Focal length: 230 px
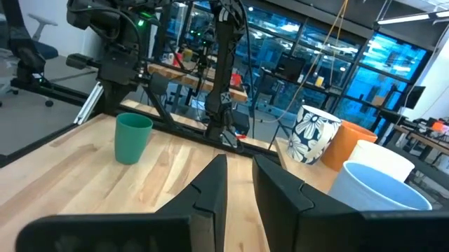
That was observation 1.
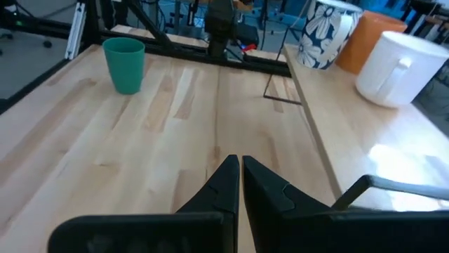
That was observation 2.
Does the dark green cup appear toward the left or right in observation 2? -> left
